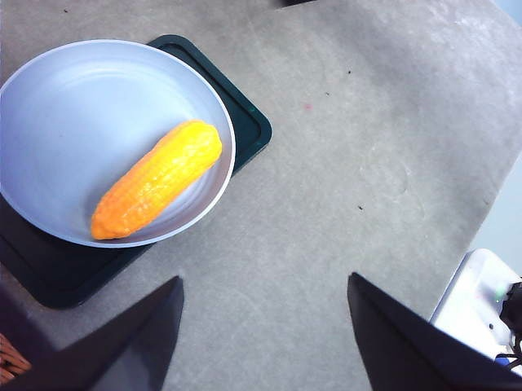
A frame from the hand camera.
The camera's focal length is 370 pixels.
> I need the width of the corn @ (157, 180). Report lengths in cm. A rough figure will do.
4 cm
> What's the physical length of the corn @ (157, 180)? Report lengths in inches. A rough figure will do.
That's around 5 in.
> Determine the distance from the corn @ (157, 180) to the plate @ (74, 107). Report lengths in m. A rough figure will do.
Roughly 0.12 m.
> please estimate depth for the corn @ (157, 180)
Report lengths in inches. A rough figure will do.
Close to 12 in.
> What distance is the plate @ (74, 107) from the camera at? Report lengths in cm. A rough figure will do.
Depth: 33 cm.
